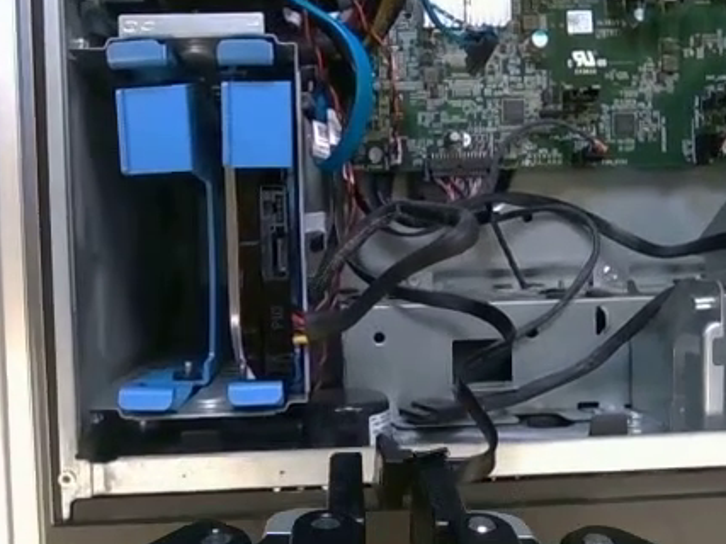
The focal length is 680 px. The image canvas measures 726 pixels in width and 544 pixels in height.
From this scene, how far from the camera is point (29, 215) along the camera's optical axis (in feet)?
1.138

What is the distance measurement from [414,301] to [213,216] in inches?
3.43

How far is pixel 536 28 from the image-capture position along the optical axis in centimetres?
34.7

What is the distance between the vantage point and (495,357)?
0.880 ft

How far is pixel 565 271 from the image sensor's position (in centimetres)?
36.2

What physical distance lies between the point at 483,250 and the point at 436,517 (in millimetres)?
250

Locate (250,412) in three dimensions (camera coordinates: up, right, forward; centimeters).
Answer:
(-4.3, -3.5, 20.6)

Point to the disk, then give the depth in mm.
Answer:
(269, 250), 209 mm

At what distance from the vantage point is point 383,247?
35.3 cm

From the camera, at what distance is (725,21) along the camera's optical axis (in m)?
0.358

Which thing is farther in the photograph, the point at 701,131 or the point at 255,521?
the point at 701,131

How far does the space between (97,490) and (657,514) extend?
0.165 meters

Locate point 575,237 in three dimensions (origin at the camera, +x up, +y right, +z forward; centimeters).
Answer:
(1.9, 11.3, 36.3)

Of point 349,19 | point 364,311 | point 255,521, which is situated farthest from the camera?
point 349,19

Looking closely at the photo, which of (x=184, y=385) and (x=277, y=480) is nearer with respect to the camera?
(x=277, y=480)

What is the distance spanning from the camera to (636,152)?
35.6 centimetres

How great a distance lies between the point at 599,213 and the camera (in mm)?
367

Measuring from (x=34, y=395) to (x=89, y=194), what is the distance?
18.2 centimetres
